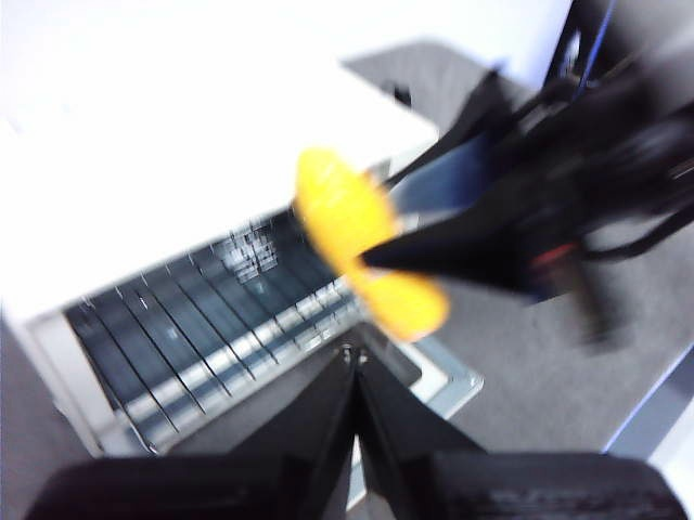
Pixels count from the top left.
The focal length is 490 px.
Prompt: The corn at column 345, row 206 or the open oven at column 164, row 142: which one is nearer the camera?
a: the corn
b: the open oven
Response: a: the corn

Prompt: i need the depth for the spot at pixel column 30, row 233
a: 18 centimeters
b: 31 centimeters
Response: b: 31 centimeters

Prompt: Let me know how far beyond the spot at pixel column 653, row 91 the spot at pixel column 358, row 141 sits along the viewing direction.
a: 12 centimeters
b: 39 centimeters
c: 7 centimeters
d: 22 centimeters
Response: d: 22 centimeters

